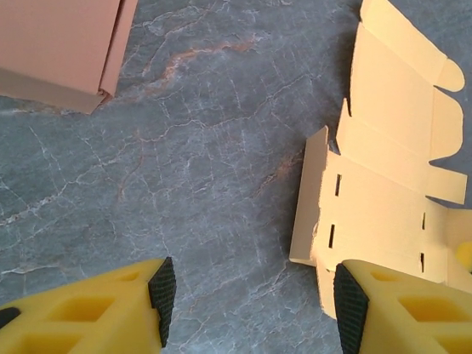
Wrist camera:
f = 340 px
left/right + up/down from the gripper axis to the paper box at (59, 7)
In mm, please. Leave out the unit. Use signs: + is left and down.

(+88, -65)

